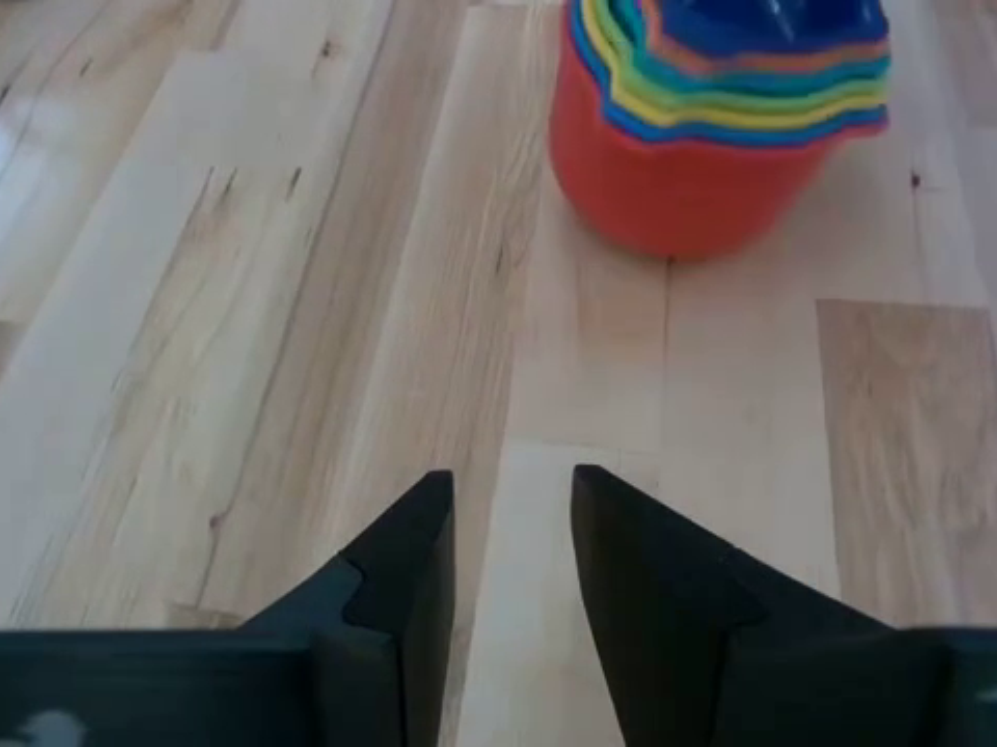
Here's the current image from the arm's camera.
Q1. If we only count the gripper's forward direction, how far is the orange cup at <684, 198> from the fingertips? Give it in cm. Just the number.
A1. 9.2

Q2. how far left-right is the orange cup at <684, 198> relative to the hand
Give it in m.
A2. right by 0.054

